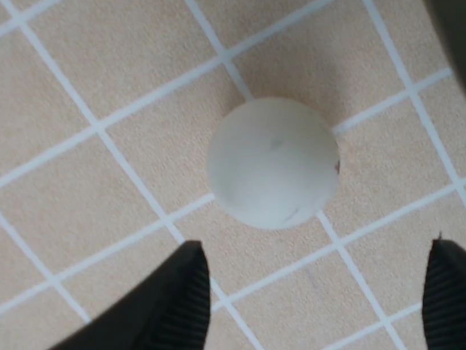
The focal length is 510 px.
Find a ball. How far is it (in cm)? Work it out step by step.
Location: (273, 162)
Endpoints: (206, 160), (339, 166)
Apparent size = √((339 - 206)² + (166 - 160)²) = 133 px
Actual size ≈ 3.6 cm
Distance = focal length × actual size / apparent size = 510 × 3.6 / 133 = 13.8 cm
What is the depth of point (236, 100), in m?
0.163
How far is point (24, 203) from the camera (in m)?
0.170
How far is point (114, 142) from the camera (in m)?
0.165
